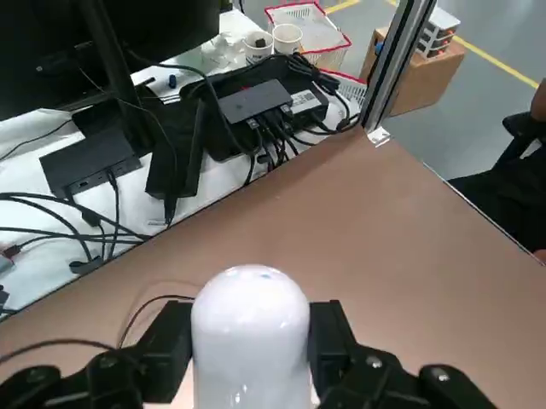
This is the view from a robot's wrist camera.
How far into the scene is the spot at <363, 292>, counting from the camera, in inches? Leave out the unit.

20.3

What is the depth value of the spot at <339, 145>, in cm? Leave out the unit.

67.7

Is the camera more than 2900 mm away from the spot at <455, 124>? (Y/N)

N.

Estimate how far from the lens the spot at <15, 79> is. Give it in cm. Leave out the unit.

51.3

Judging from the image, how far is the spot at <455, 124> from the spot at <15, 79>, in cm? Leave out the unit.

202.6

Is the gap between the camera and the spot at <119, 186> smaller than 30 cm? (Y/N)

N.

